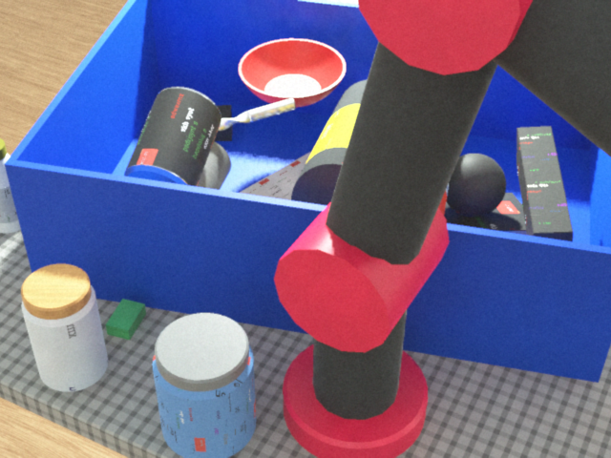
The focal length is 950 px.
how much further is the can near (176, 137) than the jar near (205, 385) from the cam
In millimeters, please. No need to be exact. Spell it out. -> one hundred sixty-nine millimetres
how much further is the bowl near (292, 71) than the spot at (152, 291) from the cam
In millimeters, please. No need to be exact. Spell it out. -> one hundred seventy-nine millimetres
how much further is the spot at (304, 31) than the spot at (520, 133) from the cam
In millimeters, please. No need to be exact. Spell it out. -> one hundred eighty-five millimetres
how much further is the spot at (195, 79) than the spot at (581, 77) from the cam
In millimeters, please. No need to be exact. Spell it out. -> seven hundred fifty-eight millimetres
how much further is the spot at (113, 160) than the spot at (564, 21) from the cam
In millimeters, please. No need to be exact. Spell it out. -> six hundred fifty-two millimetres
How far is it from the bowl near (292, 71) over to the jar near (205, 385) (millimeters)? No need to be exact. Spell it out. -> five hundred six millimetres
In the actual world, the spot at (152, 291) is how far from the can near (176, 137) (millimeters)? No need to be exact. Spell it out. -> one hundred sixty-four millimetres
